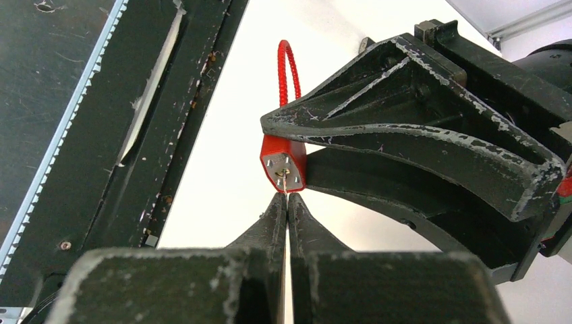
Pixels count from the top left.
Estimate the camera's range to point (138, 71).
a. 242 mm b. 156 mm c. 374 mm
c
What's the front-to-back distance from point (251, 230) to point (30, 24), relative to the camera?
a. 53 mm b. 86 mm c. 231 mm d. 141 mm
c
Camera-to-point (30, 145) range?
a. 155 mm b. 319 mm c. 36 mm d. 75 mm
b
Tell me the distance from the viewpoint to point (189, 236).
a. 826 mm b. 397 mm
b
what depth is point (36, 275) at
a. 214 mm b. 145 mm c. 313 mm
c
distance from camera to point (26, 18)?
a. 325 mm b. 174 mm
a
